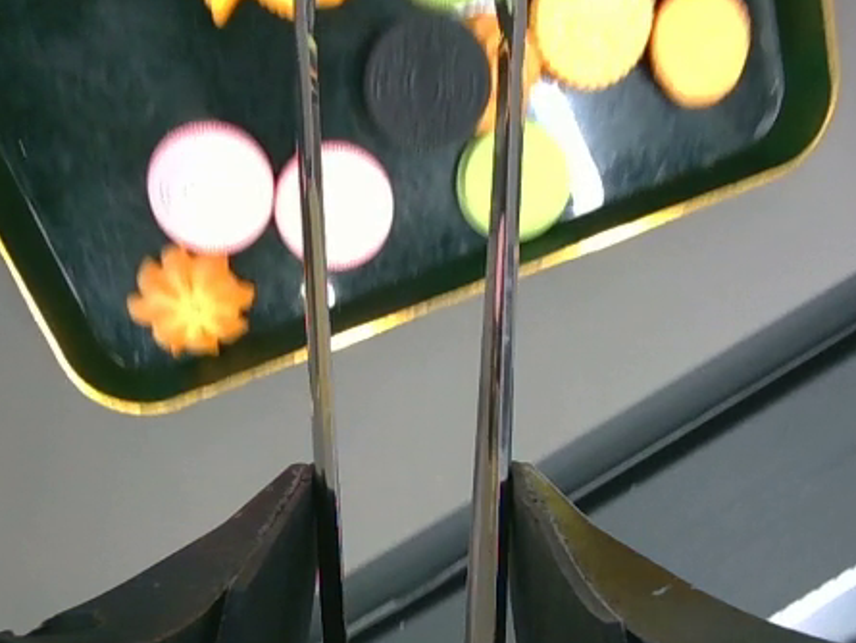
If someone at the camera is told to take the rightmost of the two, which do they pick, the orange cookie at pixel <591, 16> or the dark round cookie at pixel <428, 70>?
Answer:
the orange cookie
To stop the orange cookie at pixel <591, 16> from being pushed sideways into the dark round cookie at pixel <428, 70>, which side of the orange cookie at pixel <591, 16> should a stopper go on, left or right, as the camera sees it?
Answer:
left
